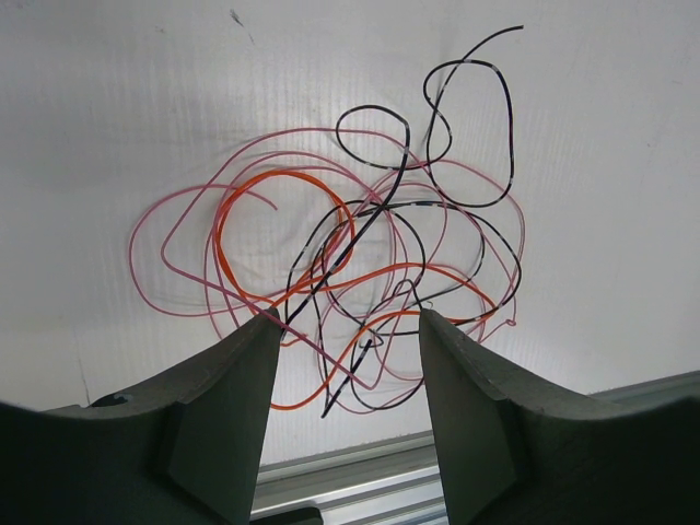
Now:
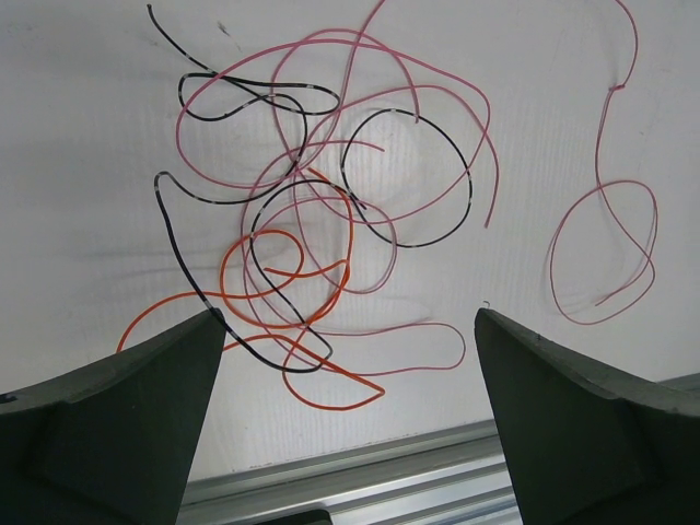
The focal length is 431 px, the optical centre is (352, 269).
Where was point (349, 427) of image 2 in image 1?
[343, 427]
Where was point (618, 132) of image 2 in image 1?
[624, 144]
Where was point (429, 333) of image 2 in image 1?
hidden
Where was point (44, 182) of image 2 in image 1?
[34, 176]
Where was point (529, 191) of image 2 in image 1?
[535, 200]
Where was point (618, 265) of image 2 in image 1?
[611, 273]
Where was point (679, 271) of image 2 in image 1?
[666, 280]
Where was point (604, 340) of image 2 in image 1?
[590, 345]
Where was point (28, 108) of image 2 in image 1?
[17, 95]
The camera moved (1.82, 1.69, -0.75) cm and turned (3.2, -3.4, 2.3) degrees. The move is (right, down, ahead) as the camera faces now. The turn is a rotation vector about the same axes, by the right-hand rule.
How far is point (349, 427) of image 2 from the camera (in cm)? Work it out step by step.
Same point in image 1: (343, 427)
Lens distortion: small
With the camera's turn undone = (343, 427) rotated by (-3.2, 3.4, -2.3) degrees = (376, 455)
Parallax in y = 455 - 427 = 28 px
Pixels from centre = 455 - 269 = 186 px
Depth = (focal length · move down - pixels from centre · move ahead) / parallax = (431 · 1.69 - 186 · (-0.75)) / 28 = (728.39 - (-139.5)) / 28 = 867.89 / 28 = 31.0 cm
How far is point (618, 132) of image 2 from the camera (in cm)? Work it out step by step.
Same point in image 1: (624, 144)
Lens distortion: small
With the camera's turn undone = (624, 144) rotated by (-3.2, 3.4, -2.3) degrees = (652, 154)
Parallax in x = 652 - 618 = 34 px
Pixels from centre = 652 - 352 = 300 px
Depth = (focal length · move right - pixels from centre · move ahead) / parallax = (431 · 1.82 - 300 · (-0.75)) / 34 = (784.42 - (-225)) / 34 = 1009.42 / 34 = 29.7 cm
